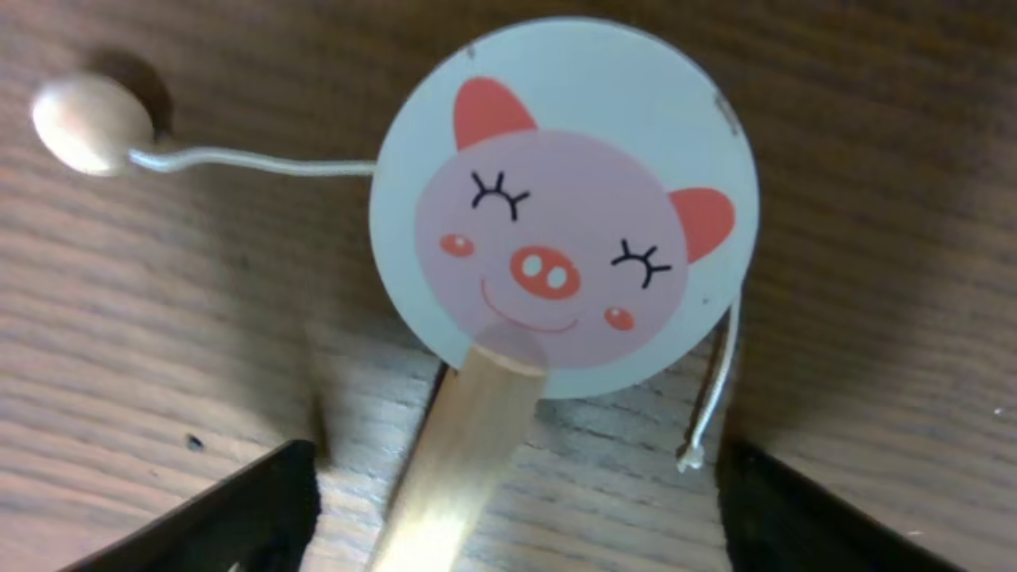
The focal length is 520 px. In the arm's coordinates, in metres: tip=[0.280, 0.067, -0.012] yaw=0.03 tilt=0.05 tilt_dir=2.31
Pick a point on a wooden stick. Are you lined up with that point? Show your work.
Wooden stick: pixel (464, 463)
Where the gripper would land: (507, 460)
Offset right in the image ≈ -0.006 m
Offset up in the image ≈ 0.013 m
Image right, in the arm's axes = (cos(yaw), sin(yaw)) = (cos(0.03), sin(0.03)) = (1.000, 0.030)
Image up, in the arm's axes = (-sin(yaw), cos(yaw)) = (-0.030, 1.000)
Move = offset right × image right + offset up × image up = -0.006 × (1.000, 0.030) + 0.013 × (-0.030, 1.000) = (-0.006, 0.013) m
New position = tip + move = (0.280, 0.067) + (-0.006, 0.013) = (0.274, 0.080) m
Length of the move = √((-0.006)² + 0.013²) = 0.014 m
Lined up (within 0.02 m)? 0.014 < 0.02, so yes
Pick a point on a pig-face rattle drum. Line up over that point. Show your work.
Pig-face rattle drum: pixel (564, 208)
Where the gripper would land: (507, 460)
Offset right in the image ≈ 0.008 m
Offset up in the image ≈ 0.052 m
Image right, in the arm's axes = (cos(yaw), sin(yaw)) = (cos(0.03), sin(0.03)) = (1.000, 0.030)
Image up, in the arm's axes = (-sin(yaw), cos(yaw)) = (-0.030, 1.000)
Move = offset right × image right + offset up × image up = 0.008 × (1.000, 0.030) + 0.052 × (-0.030, 1.000) = (0.006, 0.052) m
New position = tip + move = (0.280, 0.067) + (0.006, 0.052) = (0.286, 0.119) m
Length of the move = √(0.006² + 0.052²) = 0.052 m
Lined up before the move (within 0.02 m)? 0.052 ≥ 0.02, so no
